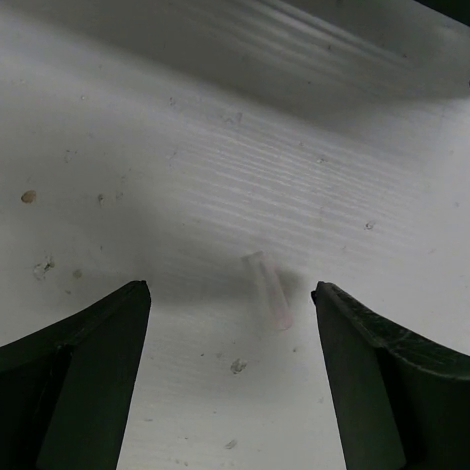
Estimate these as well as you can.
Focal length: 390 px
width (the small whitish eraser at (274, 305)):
10 mm
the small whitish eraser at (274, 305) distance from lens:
166 mm
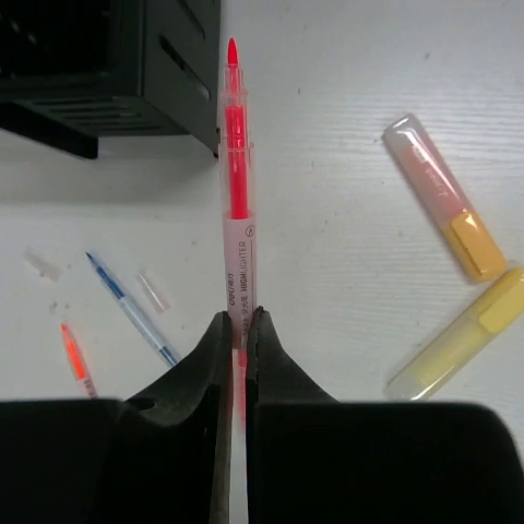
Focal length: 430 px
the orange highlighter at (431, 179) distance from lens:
278 mm
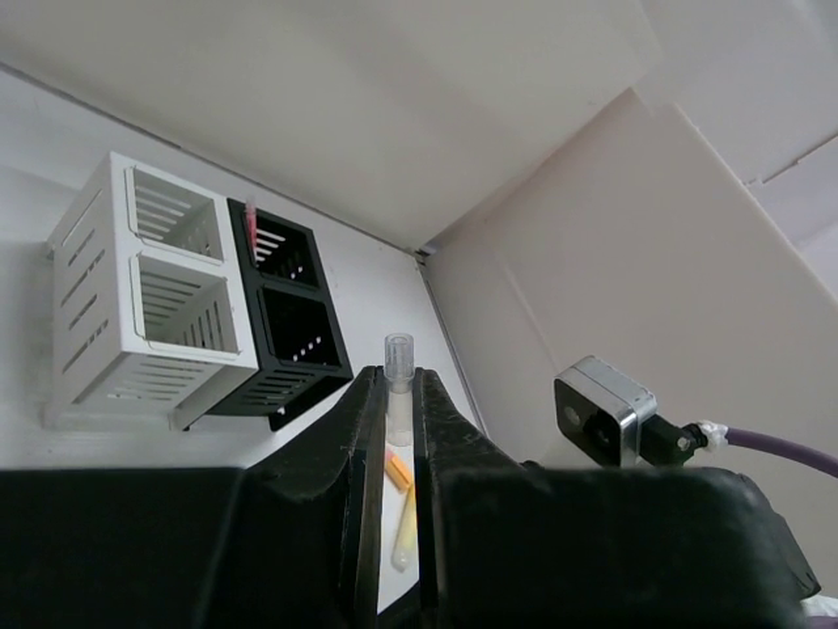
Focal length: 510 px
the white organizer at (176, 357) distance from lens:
360 mm
